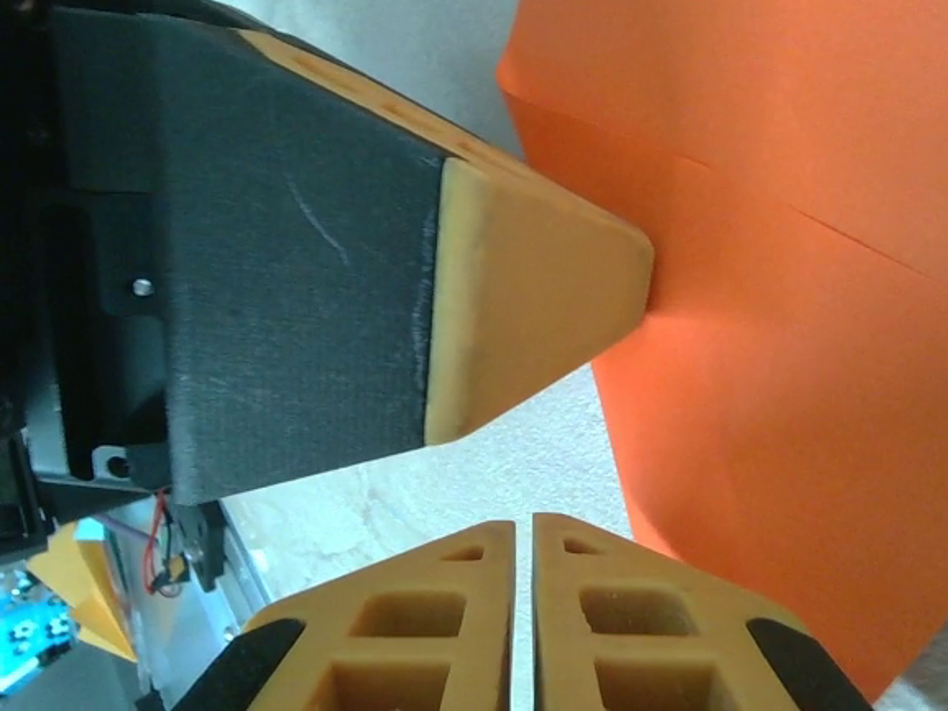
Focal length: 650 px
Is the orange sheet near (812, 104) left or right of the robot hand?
Right

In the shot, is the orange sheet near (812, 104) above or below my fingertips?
Above

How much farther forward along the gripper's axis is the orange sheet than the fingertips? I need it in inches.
0.5 inches

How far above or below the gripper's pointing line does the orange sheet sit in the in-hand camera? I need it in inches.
2.4 inches up

